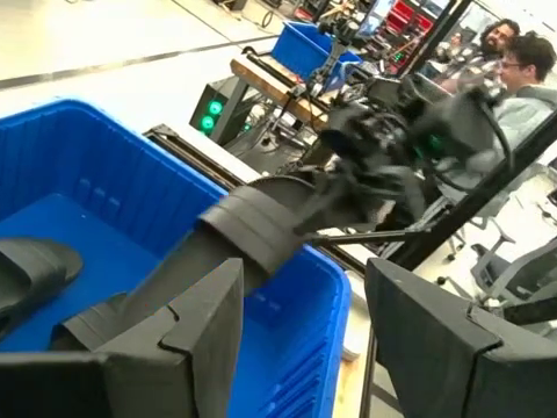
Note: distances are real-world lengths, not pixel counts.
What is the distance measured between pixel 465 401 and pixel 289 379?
1.737 ft

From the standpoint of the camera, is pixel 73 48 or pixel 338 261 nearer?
pixel 338 261

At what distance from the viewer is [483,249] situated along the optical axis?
9.342 feet

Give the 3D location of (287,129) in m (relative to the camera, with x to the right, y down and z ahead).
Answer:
(0.070, -0.636, 3.019)

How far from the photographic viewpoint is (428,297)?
78 mm

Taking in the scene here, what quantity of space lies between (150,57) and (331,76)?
212.0 centimetres

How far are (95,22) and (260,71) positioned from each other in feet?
7.429

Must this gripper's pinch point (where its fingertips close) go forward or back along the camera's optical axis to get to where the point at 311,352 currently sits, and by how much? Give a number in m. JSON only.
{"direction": "forward", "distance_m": 0.429}

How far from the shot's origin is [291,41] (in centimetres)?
209.7

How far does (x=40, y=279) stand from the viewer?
44.4 cm

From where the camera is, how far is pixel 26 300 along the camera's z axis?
17.03 inches

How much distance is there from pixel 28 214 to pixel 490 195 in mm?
902

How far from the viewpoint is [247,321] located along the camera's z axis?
681 millimetres

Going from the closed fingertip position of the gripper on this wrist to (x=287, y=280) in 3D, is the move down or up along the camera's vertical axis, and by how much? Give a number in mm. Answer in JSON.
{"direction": "down", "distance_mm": 100}

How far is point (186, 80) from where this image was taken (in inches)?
132.68

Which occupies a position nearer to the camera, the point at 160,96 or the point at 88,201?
the point at 88,201

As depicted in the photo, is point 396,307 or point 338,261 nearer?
point 396,307

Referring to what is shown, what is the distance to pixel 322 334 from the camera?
54.3 cm

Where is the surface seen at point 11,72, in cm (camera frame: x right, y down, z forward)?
(-163.3, -83.2, 227.0)

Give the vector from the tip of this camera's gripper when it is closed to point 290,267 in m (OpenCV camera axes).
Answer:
(0.010, 0.076, 0.509)

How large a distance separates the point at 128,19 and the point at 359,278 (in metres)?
3.823

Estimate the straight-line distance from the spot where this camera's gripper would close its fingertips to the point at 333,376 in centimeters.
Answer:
41.2

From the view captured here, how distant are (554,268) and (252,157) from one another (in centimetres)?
221.1

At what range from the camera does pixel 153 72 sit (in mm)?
3166

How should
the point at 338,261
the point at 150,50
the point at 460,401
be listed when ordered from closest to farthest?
the point at 460,401, the point at 338,261, the point at 150,50

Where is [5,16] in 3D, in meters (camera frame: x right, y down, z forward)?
(-1.963, -1.379, 2.673)

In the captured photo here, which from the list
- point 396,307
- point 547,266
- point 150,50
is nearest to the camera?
point 396,307
